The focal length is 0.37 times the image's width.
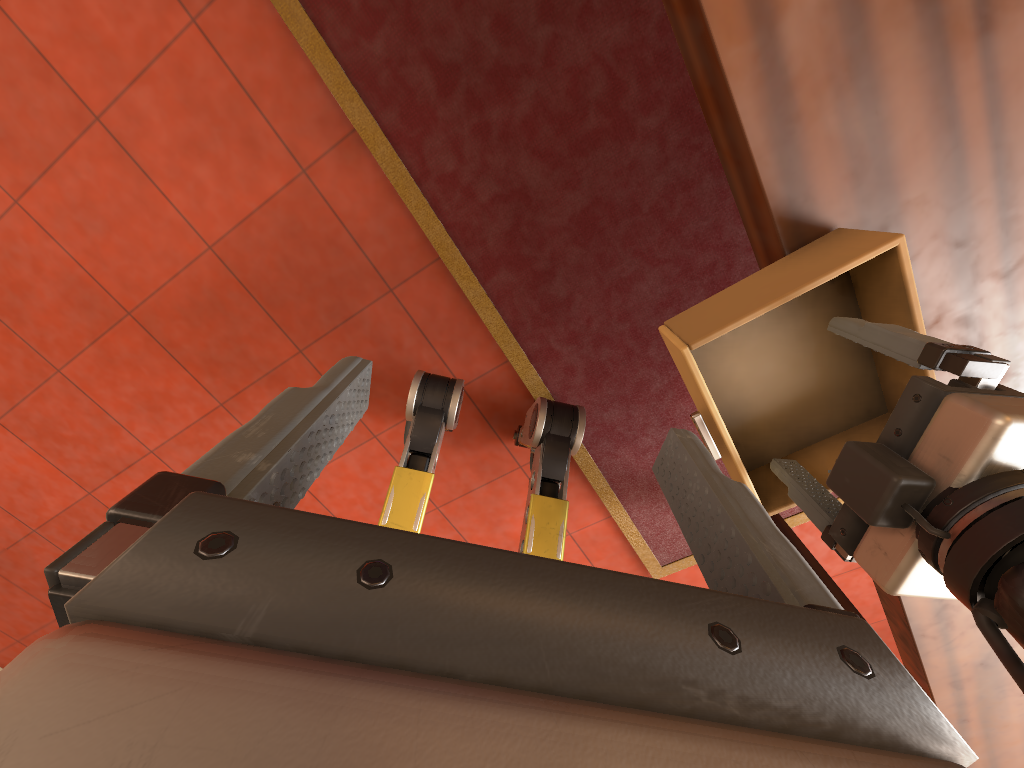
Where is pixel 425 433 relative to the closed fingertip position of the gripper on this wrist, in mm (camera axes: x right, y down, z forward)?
(-155, 75, 566)

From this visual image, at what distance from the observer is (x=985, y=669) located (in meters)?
0.510

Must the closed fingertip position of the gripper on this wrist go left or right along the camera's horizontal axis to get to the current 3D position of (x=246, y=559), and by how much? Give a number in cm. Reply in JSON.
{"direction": "left", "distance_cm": 3.7}

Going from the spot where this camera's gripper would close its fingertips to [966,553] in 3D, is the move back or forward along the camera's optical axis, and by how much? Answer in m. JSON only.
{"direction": "forward", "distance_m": 0.022}

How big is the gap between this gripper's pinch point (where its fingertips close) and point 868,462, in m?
0.195

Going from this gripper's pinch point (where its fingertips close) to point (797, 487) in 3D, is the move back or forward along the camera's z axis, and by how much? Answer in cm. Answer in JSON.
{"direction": "forward", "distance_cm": 15.7}

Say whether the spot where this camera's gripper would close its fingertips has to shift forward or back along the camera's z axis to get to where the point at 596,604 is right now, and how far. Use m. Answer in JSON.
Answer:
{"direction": "back", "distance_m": 0.094}

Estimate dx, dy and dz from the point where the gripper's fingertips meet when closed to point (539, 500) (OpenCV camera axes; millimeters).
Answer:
(44, 188, 549)

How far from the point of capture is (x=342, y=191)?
1011mm

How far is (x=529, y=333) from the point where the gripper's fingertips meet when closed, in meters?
0.990

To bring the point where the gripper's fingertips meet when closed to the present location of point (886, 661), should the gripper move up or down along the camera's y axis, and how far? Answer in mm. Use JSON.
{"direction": "down", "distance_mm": 30}

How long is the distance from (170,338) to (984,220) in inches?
63.18

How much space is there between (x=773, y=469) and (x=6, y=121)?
1696 mm

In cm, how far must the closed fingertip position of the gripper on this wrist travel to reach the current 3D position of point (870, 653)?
10.8

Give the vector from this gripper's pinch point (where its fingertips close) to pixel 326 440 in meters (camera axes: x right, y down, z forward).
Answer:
(-0.055, 0.003, -0.038)

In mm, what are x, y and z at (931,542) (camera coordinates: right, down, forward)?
(198, 75, 192)

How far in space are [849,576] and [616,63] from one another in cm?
185.6

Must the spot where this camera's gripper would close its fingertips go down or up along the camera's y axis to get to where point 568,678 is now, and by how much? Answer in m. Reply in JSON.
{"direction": "down", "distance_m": 0.023}

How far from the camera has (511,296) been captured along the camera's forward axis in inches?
42.83

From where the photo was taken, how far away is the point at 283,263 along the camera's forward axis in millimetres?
1087
